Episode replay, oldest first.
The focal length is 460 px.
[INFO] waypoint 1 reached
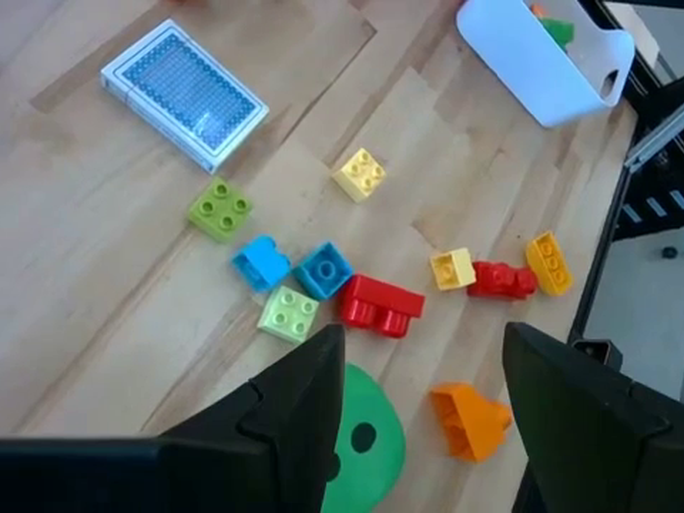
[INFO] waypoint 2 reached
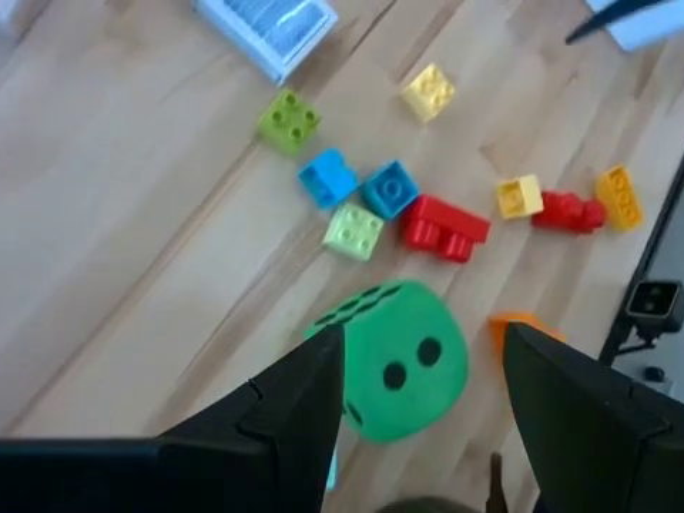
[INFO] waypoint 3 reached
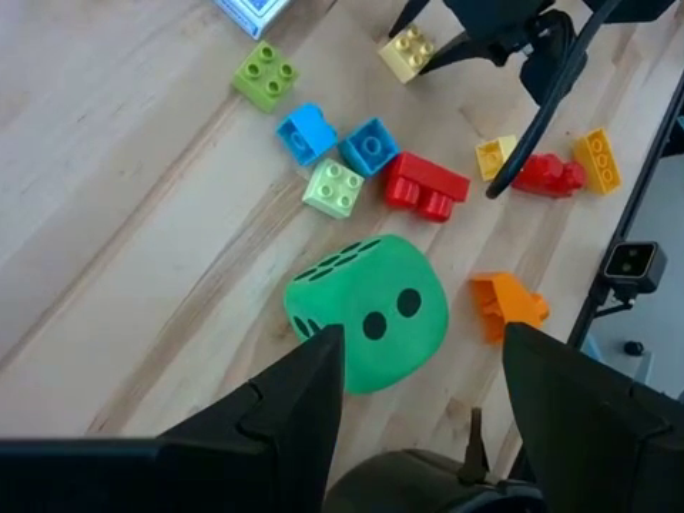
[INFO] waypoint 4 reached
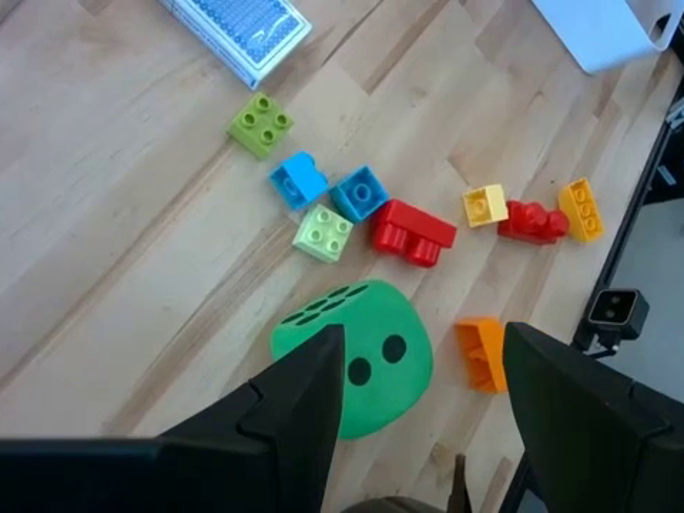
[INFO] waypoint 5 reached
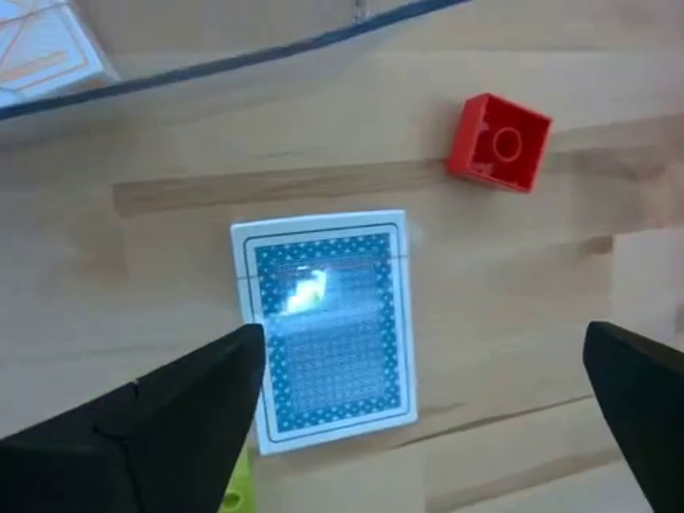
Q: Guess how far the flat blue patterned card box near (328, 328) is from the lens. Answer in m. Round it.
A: 0.18
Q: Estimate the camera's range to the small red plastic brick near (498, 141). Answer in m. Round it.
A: 0.19
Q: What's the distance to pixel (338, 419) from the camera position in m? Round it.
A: 0.19
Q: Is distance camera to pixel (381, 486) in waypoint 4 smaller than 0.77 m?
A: Yep.
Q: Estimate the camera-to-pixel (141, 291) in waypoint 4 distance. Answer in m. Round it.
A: 0.30
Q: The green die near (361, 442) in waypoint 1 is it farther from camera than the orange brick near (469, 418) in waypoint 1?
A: Nope.
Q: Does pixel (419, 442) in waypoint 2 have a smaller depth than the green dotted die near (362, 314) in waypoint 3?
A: Nope.
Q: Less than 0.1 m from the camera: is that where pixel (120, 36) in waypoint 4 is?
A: Nope.
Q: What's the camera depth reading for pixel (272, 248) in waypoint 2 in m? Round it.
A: 0.32
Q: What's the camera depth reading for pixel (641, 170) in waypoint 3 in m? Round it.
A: 0.50
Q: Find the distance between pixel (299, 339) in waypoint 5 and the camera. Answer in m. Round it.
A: 0.18
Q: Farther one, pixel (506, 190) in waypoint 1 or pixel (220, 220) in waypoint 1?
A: pixel (506, 190) in waypoint 1
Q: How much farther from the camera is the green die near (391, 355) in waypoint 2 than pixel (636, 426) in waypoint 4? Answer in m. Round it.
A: 0.21
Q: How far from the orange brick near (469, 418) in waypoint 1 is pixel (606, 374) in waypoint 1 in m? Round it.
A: 0.32
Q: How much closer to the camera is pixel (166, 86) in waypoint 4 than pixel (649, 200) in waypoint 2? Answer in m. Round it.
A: 0.16
